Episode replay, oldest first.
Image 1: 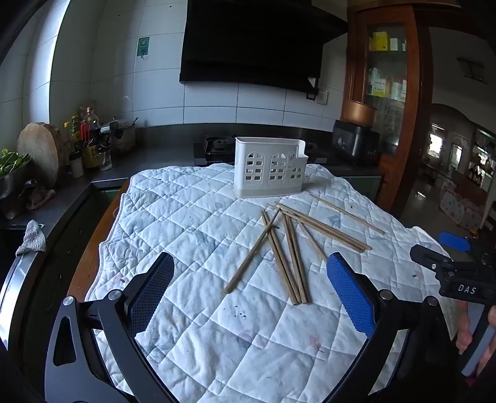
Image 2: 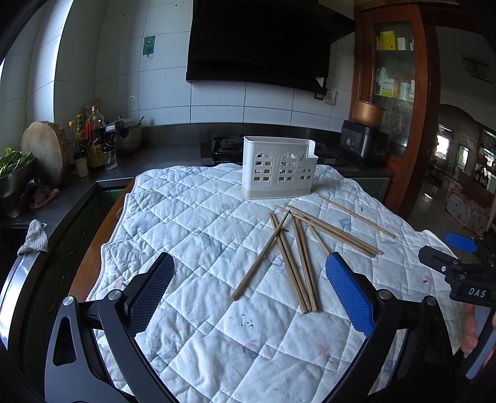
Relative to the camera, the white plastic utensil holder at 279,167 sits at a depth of 17.6 in.
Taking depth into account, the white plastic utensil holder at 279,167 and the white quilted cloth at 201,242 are 9.8 in apart.
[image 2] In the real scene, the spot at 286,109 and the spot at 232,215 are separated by 40.5 in, point to point.
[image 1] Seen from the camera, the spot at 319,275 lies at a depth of 10.9 in.
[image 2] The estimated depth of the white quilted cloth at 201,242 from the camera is 12.6 in.
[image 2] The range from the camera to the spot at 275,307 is 8.6 in.
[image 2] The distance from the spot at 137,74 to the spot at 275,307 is 50.0 in.
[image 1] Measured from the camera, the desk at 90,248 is 10.7 in away.
